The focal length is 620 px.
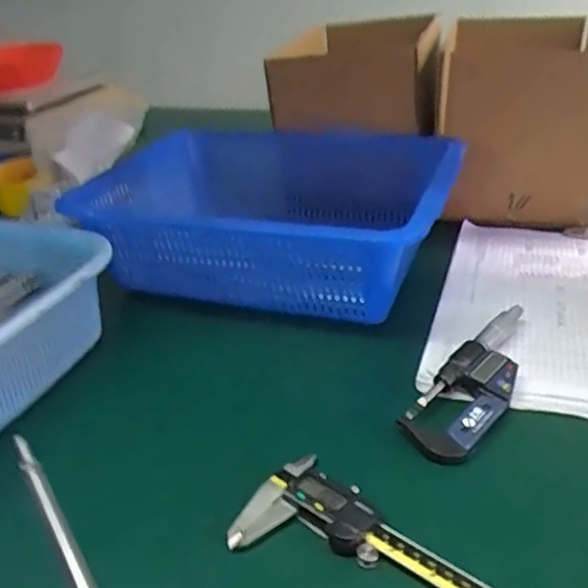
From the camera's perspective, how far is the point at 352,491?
1.273 feet

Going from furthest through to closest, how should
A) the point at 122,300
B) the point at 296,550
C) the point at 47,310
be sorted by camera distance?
the point at 122,300 > the point at 47,310 > the point at 296,550

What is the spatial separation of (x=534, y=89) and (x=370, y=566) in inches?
22.43

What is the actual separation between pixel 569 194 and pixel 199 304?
408 millimetres

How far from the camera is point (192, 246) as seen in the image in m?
0.567

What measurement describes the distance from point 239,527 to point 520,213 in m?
0.485

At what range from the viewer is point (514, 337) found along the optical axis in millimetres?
516

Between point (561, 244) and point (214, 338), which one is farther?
point (561, 244)

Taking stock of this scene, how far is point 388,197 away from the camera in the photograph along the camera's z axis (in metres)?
0.685

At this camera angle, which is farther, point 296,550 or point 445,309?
point 445,309

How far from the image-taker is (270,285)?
582 mm

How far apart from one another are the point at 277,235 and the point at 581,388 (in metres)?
0.260

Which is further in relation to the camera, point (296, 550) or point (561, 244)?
point (561, 244)

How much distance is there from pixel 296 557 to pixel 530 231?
47.2cm

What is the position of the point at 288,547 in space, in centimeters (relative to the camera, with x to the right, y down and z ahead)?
(-0.3, 14.8, 36.2)

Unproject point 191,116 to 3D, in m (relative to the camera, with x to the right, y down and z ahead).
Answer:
(-0.170, -0.296, 1.033)

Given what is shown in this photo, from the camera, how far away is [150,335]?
56.6 centimetres

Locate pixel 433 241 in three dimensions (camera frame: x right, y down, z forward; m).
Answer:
(0.151, -0.057, 0.676)

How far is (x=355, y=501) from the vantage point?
0.371 metres

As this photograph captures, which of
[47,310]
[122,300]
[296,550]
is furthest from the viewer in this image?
[122,300]

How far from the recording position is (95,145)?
860 millimetres

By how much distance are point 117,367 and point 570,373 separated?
0.373m

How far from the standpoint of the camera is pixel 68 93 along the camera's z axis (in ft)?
2.888
